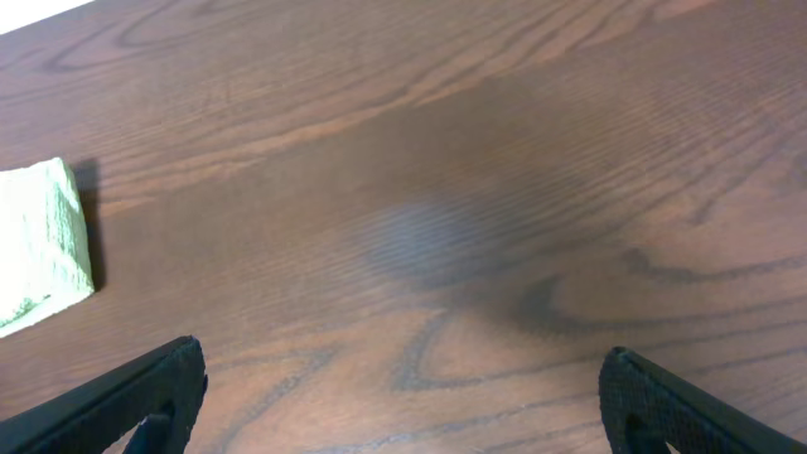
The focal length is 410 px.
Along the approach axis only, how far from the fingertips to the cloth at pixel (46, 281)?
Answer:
19.6 cm
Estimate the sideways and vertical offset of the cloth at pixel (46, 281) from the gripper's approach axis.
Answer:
left by 27.8 cm / down by 10.0 cm
